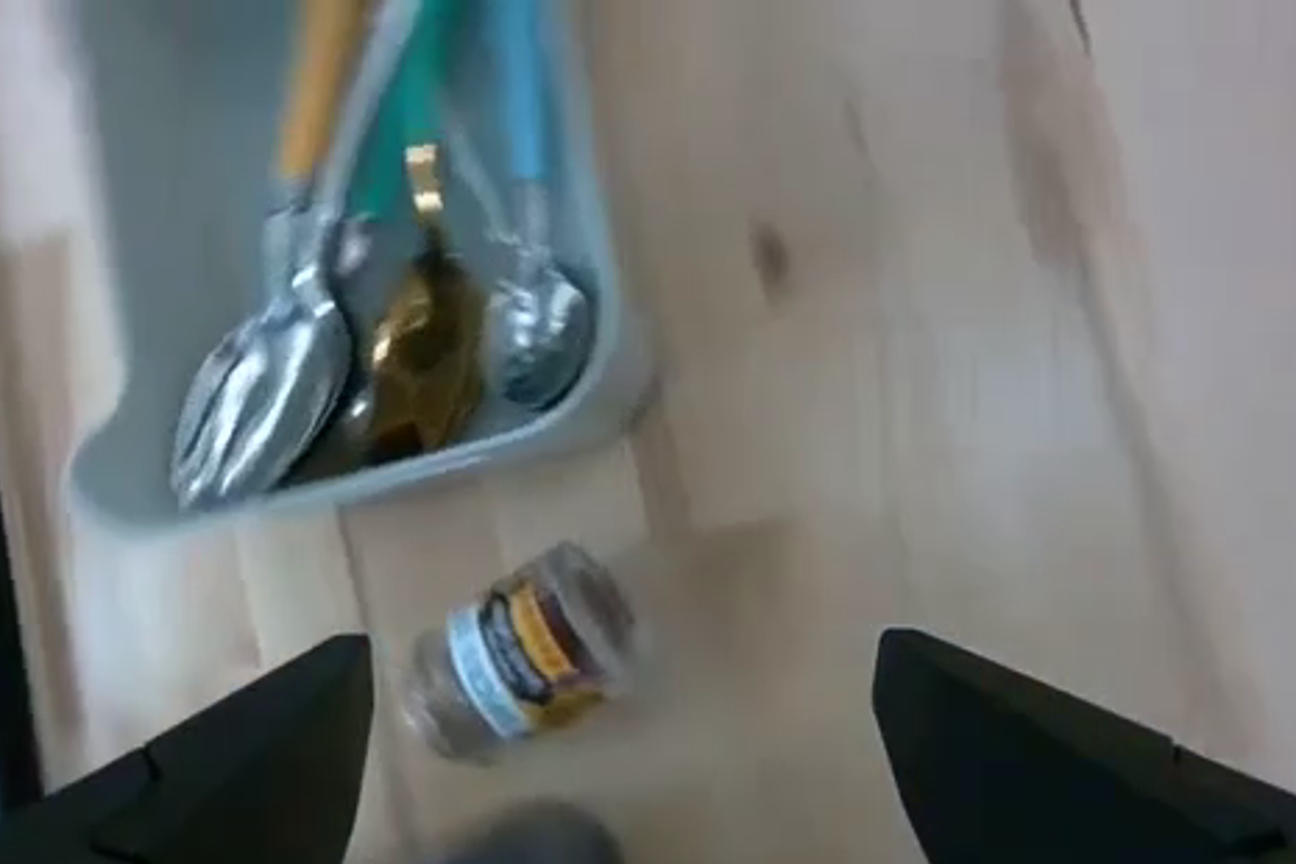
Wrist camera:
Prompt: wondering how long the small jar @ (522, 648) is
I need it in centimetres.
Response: 6.4 cm or so.

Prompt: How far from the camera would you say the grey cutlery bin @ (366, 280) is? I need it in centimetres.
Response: Close to 25.1 cm.

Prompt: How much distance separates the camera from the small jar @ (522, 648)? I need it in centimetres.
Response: The small jar @ (522, 648) sits about 22.0 cm away.

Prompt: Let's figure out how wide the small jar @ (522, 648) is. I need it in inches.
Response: That'd be about 1.4 in.

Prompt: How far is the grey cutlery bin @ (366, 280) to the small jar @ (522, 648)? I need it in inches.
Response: I get 4.4 in.

